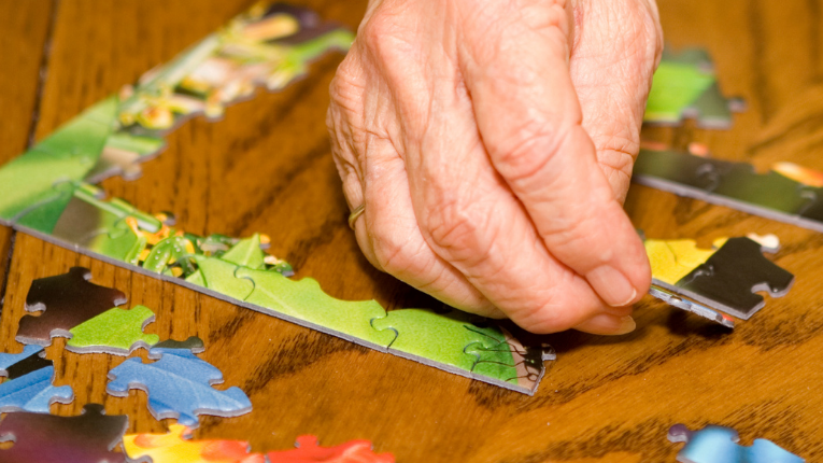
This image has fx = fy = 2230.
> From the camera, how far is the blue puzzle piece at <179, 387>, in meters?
0.516 meters
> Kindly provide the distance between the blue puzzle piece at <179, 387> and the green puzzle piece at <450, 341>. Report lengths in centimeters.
6.5 centimeters
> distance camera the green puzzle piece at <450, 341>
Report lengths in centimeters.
53.6 centimeters
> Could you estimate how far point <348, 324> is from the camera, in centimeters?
53.8 centimeters
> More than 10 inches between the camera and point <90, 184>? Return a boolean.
True
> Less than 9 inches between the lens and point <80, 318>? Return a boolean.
False
